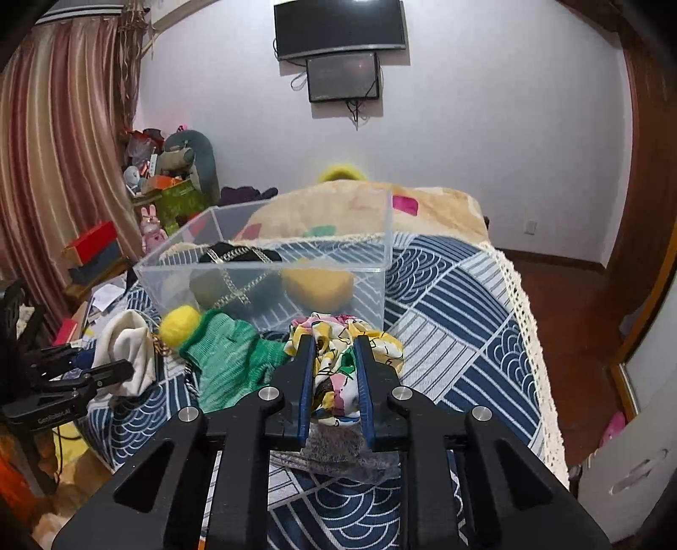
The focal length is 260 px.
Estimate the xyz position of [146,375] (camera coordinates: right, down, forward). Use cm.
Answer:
(-16.7, 8.6, 18.4)

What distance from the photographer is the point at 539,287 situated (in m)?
1.254

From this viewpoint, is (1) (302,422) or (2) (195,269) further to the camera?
(2) (195,269)

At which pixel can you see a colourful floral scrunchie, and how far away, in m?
[339, 372], 0.110 m

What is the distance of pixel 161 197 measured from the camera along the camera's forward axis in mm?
1303

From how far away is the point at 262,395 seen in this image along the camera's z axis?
0.243ft

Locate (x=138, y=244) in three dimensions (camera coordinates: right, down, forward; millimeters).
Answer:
(-1367, -261, 1489)

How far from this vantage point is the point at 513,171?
1.196 metres

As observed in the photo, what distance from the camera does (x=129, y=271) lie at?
66.6 centimetres

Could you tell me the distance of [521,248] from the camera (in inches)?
57.06

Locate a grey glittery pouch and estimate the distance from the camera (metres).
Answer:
(339, 453), 0.114 metres

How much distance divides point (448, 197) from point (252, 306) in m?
0.744

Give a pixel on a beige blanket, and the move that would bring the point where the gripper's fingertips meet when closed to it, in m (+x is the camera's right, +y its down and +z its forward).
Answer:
(339,212), offset (0.022, -0.226, 0.577)

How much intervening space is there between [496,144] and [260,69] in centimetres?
148.9

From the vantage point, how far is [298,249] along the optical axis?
13.76 inches

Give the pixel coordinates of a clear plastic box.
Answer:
[271,262]

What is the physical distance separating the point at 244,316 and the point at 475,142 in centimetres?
155.4

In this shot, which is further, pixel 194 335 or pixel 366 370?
pixel 194 335

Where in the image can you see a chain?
[241, 297]

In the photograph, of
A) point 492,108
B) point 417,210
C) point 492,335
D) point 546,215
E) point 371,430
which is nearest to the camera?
point 371,430

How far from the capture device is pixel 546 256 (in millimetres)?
1396

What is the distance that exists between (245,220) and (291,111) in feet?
4.462
